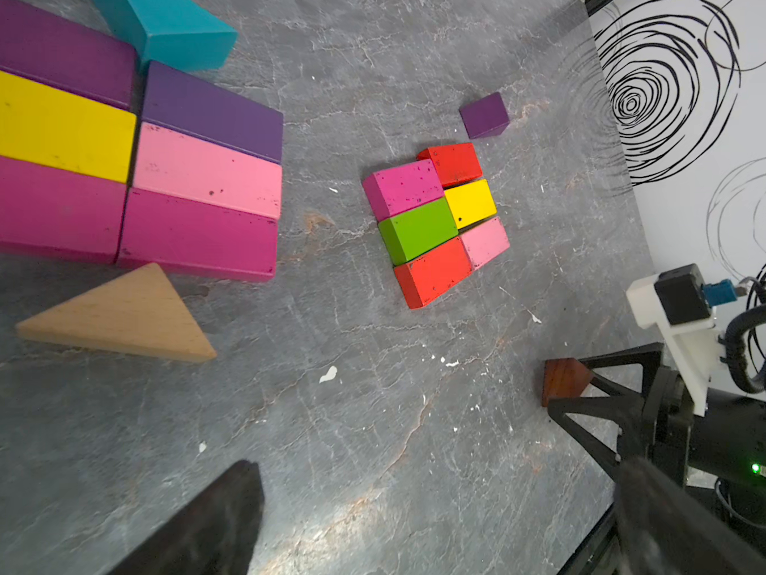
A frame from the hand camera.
[request] Project the fingertip-to-tan triangle located at column 132, row 316 vector onto the approach axis: how long is it?
[reply] 49 mm.
[request] how far up or down should you move the gripper, in its own frame, to line up on the tan triangle located at column 132, row 316?
[reply] 11 mm up.
[request] Please say if the tan triangle located at column 132, row 316 is on the left or right of the tool.
[reply] Left.
